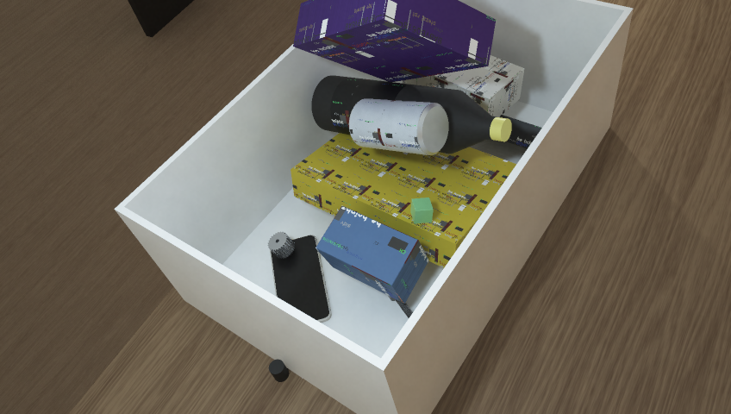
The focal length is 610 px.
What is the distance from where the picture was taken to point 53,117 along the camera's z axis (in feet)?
8.900

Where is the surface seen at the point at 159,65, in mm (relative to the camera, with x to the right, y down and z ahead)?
(-950, -655, 2833)

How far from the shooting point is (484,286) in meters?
0.730

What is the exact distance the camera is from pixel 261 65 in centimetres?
270.1

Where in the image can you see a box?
[396,35]

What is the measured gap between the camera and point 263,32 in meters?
2.863

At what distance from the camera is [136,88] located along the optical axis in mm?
2749

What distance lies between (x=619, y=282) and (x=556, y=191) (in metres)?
0.147

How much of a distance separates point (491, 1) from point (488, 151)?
0.232 m

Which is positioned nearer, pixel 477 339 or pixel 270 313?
pixel 270 313

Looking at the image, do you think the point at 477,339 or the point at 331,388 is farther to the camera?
the point at 477,339

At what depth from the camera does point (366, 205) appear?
2.777 feet

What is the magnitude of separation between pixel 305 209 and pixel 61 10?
117.49 inches

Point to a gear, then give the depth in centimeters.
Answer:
(281, 245), 89.7 centimeters

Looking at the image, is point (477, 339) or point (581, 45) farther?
point (581, 45)

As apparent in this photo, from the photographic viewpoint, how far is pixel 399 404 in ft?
2.078

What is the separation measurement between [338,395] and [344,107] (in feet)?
1.345

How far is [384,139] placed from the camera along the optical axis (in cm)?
78.9

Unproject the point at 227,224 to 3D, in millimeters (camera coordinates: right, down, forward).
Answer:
(-206, 26, 915)
